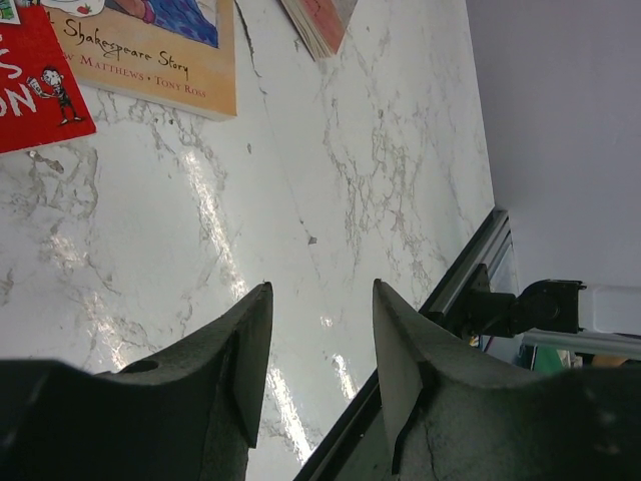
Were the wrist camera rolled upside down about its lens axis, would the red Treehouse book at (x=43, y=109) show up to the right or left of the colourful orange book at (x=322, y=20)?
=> right
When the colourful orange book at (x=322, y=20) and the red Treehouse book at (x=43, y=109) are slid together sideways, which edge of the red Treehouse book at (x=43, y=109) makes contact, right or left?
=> right
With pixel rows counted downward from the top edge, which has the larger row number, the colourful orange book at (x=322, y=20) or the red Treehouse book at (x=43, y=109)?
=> the red Treehouse book
